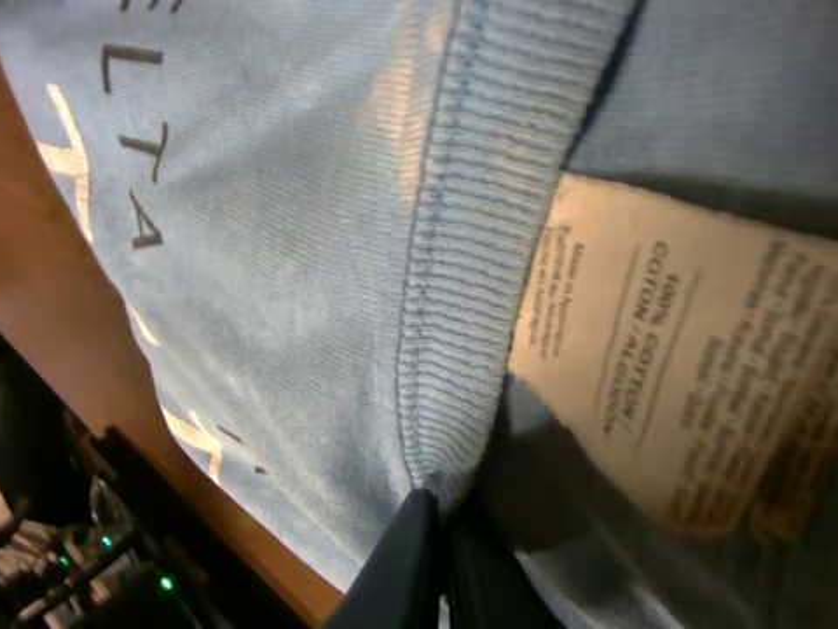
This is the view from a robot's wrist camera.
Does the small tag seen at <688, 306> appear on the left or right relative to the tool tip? right
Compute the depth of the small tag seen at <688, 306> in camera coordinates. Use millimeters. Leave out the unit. 54
